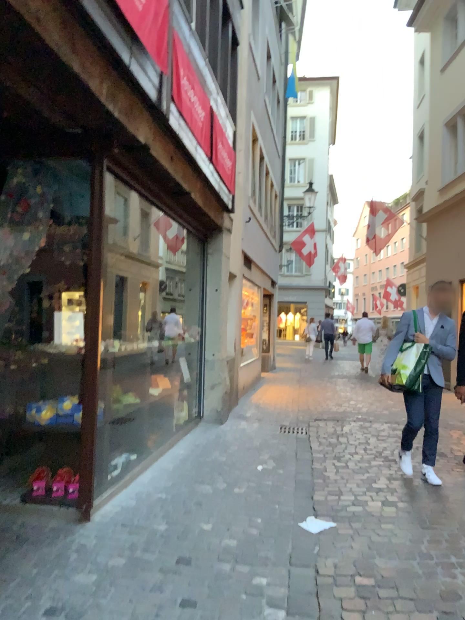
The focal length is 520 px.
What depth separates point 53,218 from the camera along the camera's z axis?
14.0ft

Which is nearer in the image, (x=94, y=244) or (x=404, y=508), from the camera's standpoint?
(x=94, y=244)

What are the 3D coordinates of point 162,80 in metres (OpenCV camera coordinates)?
(-0.48, -1.55, 3.59)

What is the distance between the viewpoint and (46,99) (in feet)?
9.23

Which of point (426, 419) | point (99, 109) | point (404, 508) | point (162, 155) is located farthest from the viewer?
point (426, 419)

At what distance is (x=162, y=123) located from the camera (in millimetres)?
3982

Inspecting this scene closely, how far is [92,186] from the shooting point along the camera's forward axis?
11.3 feet

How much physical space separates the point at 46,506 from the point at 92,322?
1.33 metres

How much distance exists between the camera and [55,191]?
156 inches

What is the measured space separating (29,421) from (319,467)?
267 centimetres

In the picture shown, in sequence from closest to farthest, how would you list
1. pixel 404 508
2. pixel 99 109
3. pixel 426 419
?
pixel 99 109
pixel 404 508
pixel 426 419

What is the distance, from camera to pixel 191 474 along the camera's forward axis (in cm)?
455

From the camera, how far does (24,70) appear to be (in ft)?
8.20

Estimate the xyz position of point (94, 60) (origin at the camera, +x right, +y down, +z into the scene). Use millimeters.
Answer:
(-741, -1312, 2805)

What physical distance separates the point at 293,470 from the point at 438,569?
6.59 ft

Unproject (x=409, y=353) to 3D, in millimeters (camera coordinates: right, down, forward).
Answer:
(1521, 431, 4441)

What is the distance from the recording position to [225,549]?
307 cm

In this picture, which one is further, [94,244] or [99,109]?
[94,244]

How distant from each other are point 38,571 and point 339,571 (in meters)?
1.60

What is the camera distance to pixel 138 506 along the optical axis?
3.71 metres

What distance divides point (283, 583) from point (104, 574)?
932 mm

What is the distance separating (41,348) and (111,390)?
2.98 ft

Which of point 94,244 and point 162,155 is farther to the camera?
point 162,155
